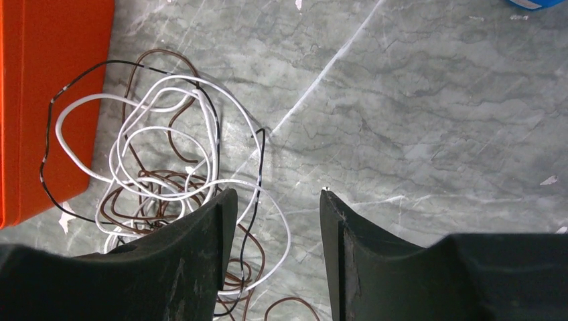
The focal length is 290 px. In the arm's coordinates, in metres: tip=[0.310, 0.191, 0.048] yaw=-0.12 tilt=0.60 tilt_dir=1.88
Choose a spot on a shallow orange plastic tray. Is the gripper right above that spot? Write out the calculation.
Shallow orange plastic tray: at (53, 30)
Where the gripper would land: (298, 168)
Offset right in the image ≈ -0.127 m
Offset up in the image ≈ 0.081 m
Image right, in the arm's axes = (cos(yaw), sin(yaw)) = (cos(-0.12), sin(-0.12)) = (0.993, -0.120)
Image up, in the arm's axes = (-sin(yaw), cos(yaw)) = (0.120, 0.993)
Move = offset right × image right + offset up × image up = -0.127 × (0.993, -0.120) + 0.081 × (0.120, 0.993) = (-0.116, 0.096) m
New position = tip + move = (0.310, 0.191) + (-0.116, 0.096) = (0.194, 0.287) m
Length of the move = √((-0.116)² + 0.096²) = 0.151 m
Lined up (within 0.02 m)? 0.151 ≥ 0.02, so no
